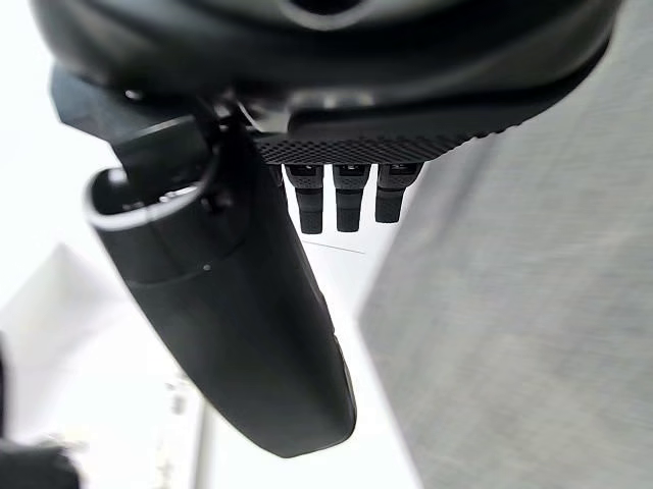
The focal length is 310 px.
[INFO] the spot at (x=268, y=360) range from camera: 6 centimetres.
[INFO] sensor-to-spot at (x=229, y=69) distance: 4 centimetres.
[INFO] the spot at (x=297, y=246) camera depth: 7 centimetres.
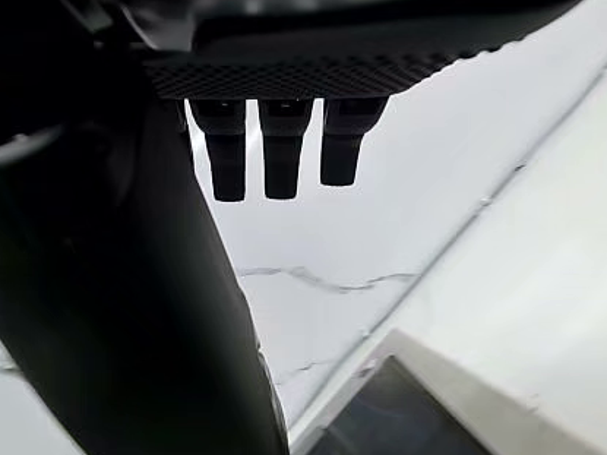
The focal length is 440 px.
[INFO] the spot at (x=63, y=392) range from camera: 6 centimetres.
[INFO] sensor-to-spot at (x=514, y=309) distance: 35 centimetres.
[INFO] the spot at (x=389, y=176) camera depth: 58 centimetres.
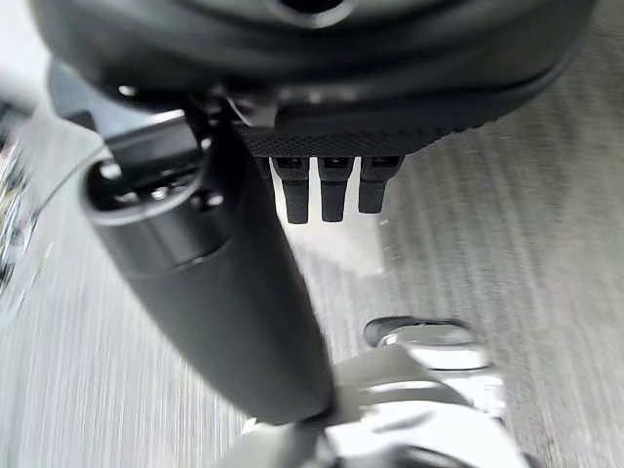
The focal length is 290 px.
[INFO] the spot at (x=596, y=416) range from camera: 46 centimetres.
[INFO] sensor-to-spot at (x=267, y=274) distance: 6 centimetres.
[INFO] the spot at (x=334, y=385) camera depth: 10 centimetres.
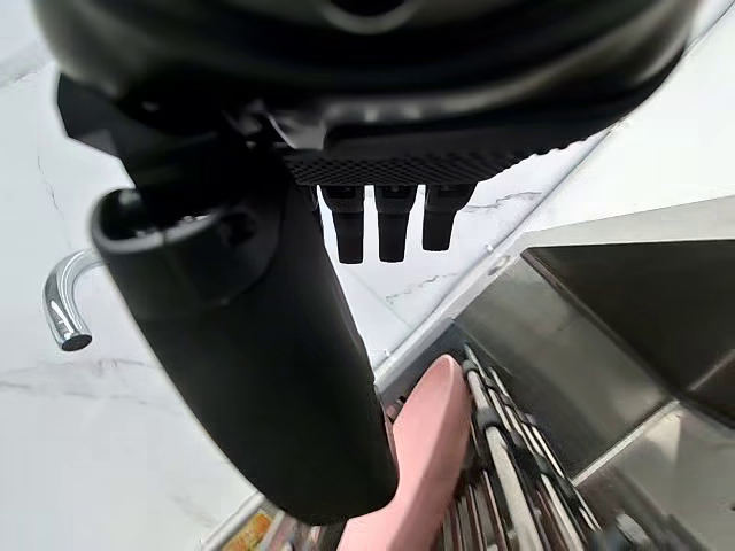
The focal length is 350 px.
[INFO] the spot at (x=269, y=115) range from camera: 5 centimetres.
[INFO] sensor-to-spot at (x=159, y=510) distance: 57 centimetres.
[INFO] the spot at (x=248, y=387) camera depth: 6 centimetres.
